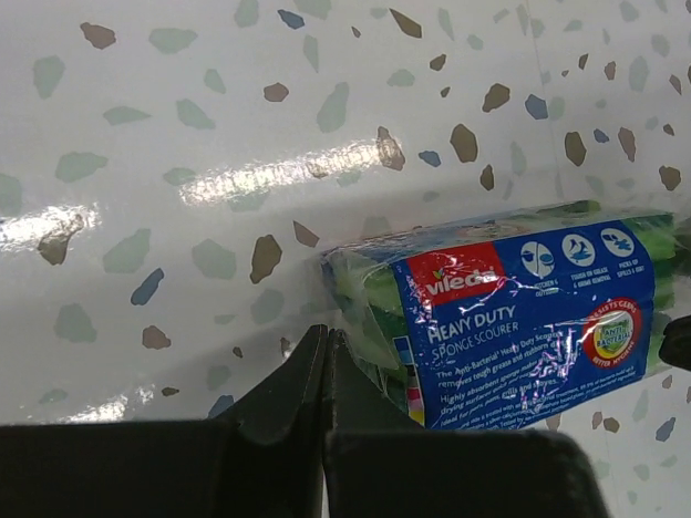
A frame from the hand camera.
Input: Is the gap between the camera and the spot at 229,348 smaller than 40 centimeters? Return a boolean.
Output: true
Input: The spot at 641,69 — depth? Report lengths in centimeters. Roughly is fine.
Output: 25 centimeters
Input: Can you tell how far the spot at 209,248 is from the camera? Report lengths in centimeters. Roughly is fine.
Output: 17 centimeters
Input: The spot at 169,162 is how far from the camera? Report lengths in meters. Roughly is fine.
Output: 0.17 meters
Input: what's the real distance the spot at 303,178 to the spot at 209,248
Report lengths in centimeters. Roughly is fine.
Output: 5 centimeters
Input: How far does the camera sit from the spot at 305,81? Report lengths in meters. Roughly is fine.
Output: 0.18 meters
